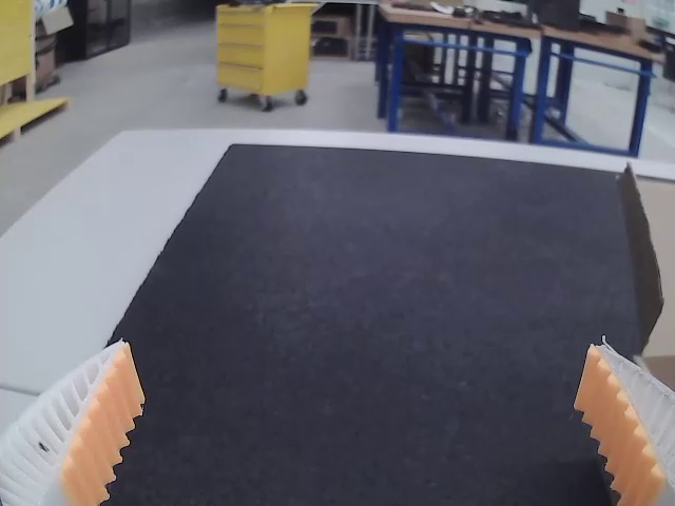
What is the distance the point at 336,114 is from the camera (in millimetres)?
4355

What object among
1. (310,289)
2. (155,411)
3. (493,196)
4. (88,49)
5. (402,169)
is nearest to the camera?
(155,411)

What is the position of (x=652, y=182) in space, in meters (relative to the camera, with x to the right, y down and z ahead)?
(0.206, -0.057, 0.364)

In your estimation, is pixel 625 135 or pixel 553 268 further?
pixel 625 135

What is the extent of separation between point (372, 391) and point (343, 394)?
0.072 ft

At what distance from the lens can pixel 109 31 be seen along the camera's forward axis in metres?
7.035

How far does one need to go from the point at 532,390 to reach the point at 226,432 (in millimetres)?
230

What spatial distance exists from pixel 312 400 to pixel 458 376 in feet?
0.375

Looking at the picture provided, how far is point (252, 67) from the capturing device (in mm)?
4398

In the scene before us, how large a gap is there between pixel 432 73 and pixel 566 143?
2.484 metres

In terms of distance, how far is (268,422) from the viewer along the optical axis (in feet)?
1.245

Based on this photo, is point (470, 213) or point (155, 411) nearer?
point (155, 411)

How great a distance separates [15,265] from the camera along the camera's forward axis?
551 mm

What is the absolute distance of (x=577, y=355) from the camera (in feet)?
1.529

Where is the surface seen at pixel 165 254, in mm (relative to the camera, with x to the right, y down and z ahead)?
(-209, -9, 583)

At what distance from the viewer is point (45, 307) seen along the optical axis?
487mm

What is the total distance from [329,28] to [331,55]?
382mm

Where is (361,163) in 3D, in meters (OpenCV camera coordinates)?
(-0.004, -0.151, 0.874)

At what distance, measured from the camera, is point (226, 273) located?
0.556 metres

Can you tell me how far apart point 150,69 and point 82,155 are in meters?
3.417

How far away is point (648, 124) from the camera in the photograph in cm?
541.4

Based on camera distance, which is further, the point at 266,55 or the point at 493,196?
the point at 266,55

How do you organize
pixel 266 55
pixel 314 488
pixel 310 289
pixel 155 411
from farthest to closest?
pixel 266 55
pixel 310 289
pixel 155 411
pixel 314 488
